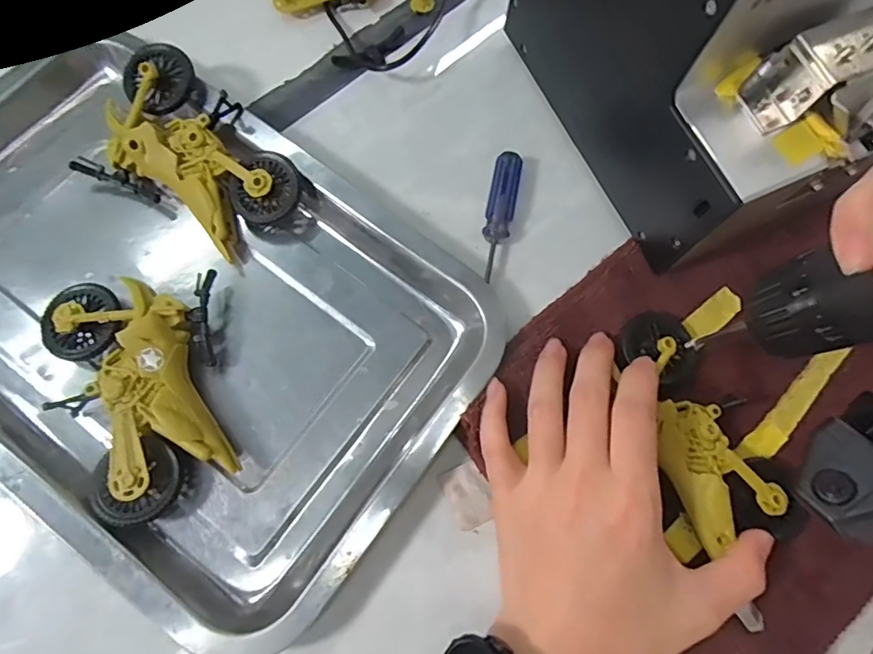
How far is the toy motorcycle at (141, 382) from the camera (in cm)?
24.8
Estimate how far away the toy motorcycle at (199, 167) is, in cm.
28.0
